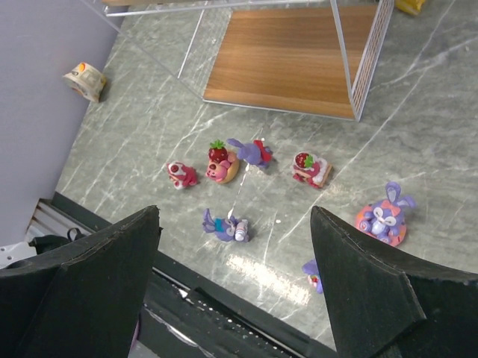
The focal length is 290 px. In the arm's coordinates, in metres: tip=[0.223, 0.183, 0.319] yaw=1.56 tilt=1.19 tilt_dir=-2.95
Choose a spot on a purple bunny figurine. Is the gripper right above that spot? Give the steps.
Purple bunny figurine: at (258, 154)
Spot straight below the gripper: (342, 242)
Gap right in the picture ≈ -0.107 m
Gap up in the picture ≈ 0.133 m
Picture right, in the arm's axes = (cos(yaw), sin(yaw)) = (cos(1.56), sin(1.56)) = (0.011, 1.000)
Picture up, in the arm's axes = (-sin(yaw), cos(yaw)) = (-1.000, 0.011)
Move = gap right * picture right + gap up * picture up = -0.107 * (0.011, 1.000) + 0.133 * (-1.000, 0.011) = (-0.134, -0.106) m
Target = tip + move = (0.223, 0.183) + (-0.134, -0.106) = (0.089, 0.077) m
Length of the move = sqrt((-0.134)^2 + (-0.106)^2) = 0.171 m
Lined up (within 0.02 m)? 0.171 >= 0.02, so no
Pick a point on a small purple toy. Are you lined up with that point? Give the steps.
Small purple toy: at (231, 229)
Spot straight below the gripper: (342, 242)
Gap right in the picture ≈ -0.154 m
Gap up in the picture ≈ 0.020 m
Picture right, in the arm's axes = (cos(yaw), sin(yaw)) = (cos(1.56), sin(1.56)) = (0.011, 1.000)
Picture up, in the arm's axes = (-sin(yaw), cos(yaw)) = (-1.000, 0.011)
Move = gap right * picture right + gap up * picture up = -0.154 * (0.011, 1.000) + 0.020 * (-1.000, 0.011) = (-0.022, -0.154) m
Target = tip + move = (0.223, 0.183) + (-0.022, -0.154) = (0.201, 0.029) m
Length of the move = sqrt((-0.022)^2 + (-0.154)^2) = 0.156 m
Lined up (within 0.02 m)? 0.156 >= 0.02, so no
